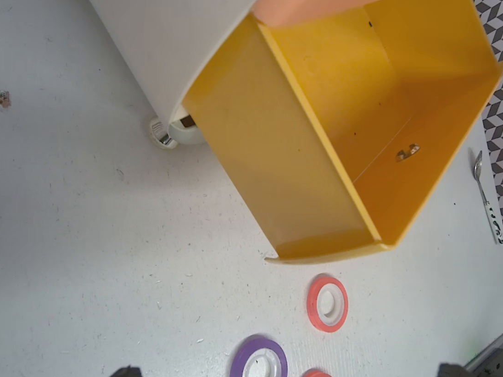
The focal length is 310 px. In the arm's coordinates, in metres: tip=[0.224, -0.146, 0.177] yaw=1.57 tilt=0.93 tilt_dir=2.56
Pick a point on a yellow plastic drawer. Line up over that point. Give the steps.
Yellow plastic drawer: pixel (322, 188)
Going straight down, the gripper lands at: (138, 323)
Offset right in the image: about 0.023 m
Offset up in the image: about 0.058 m
Image right, in the arm's axes = (cos(yaw), sin(yaw)) = (cos(1.57), sin(1.57)) = (0.001, 1.000)
Image up, in the arm's axes = (-sin(yaw), cos(yaw)) = (-1.000, 0.001)
Move = offset right * image right + offset up * image up = 0.023 * (0.001, 1.000) + 0.058 * (-1.000, 0.001) = (-0.058, 0.023) m
New position = tip + move = (0.224, -0.146) + (-0.058, 0.023) = (0.166, -0.123) m
Length of the move = sqrt((-0.058)^2 + 0.023^2) = 0.062 m
Lined up before the move (within 0.02 m)? 0.062 >= 0.02, so no
